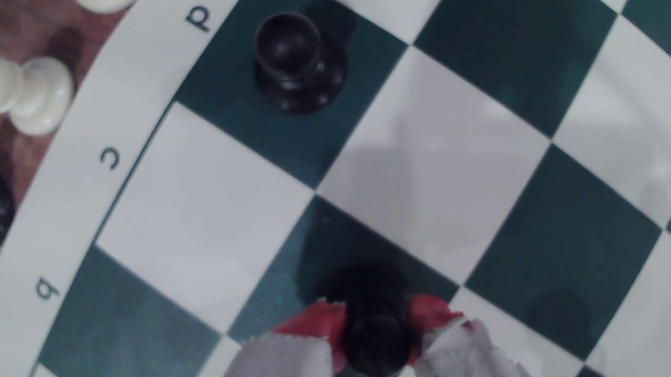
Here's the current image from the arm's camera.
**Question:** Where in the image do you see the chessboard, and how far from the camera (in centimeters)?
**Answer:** column 211, row 221, 12.5 cm

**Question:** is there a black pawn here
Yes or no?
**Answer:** yes

